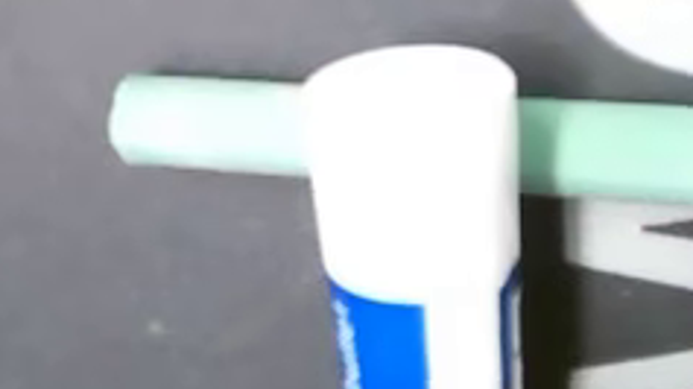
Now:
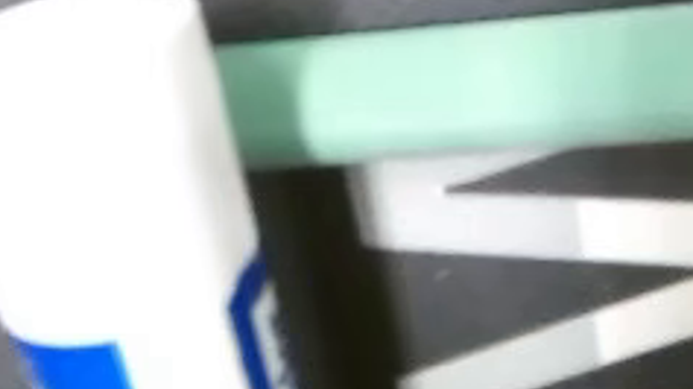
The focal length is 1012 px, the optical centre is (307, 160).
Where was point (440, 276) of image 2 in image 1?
[623, 294]
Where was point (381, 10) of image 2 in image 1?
[623, 85]
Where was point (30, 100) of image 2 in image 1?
[402, 133]
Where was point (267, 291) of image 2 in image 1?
[518, 285]
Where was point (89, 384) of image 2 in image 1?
[390, 331]
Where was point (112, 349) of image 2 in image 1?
[419, 309]
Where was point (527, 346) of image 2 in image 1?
[683, 361]
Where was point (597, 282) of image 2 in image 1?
out of view
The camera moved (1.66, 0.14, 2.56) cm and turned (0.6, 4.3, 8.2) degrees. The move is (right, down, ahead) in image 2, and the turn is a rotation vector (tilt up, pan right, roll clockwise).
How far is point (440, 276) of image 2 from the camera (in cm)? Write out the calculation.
In image 1: (623, 294)
Lens distortion: small
Without the rotation = (623, 294) rotated by (-0.6, -4.3, -8.2) degrees = (558, 262)
Parallax in x = 558 - 440 = 118 px
Pixels from centre = 558 - 307 = 251 px
Depth = (focal length * move right - pixels from centre * move ahead) / parallax = (1012 * 1.66 - 251 * 2.56) / 118 = (1679.92 - 642.56) / 118 = 1037.36 / 118 = 8.8 cm
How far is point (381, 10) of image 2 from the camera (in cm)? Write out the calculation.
In image 1: (623, 85)
Lens distortion: small
Without the rotation = (623, 85) rotated by (-0.6, -4.3, -8.2) degrees = (529, 59)
Parallax in x = 529 - 381 = 148 px
Pixels from centre = 529 - 307 = 222 px
Depth = (focal length * move right - pixels from centre * move ahead) / parallax = (1012 * 1.66 - 222 * 2.56) / 148 = (1679.92 - 568.32) / 148 = 1111.6 / 148 = 7.5 cm
